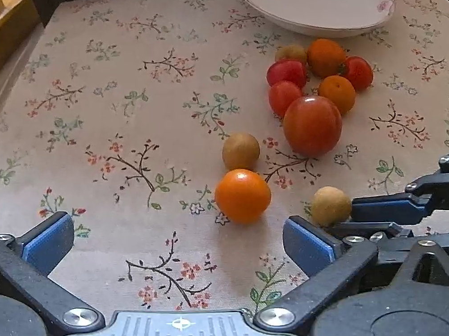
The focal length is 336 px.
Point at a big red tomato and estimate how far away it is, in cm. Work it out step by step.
Location: (312, 126)
Edge pixels: (312, 95), (312, 158)
Apparent size = 158 - 95 = 63 px
Real size ≈ 4.3 cm
Distance from the camera = focal length · real size / apparent size = 336 · 4.3 / 63 = 22.9 cm
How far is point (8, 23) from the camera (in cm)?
86.1
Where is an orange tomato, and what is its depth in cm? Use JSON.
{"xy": [243, 196], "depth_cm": 19.0}
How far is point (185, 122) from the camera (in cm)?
26.7
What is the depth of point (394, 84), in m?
0.263
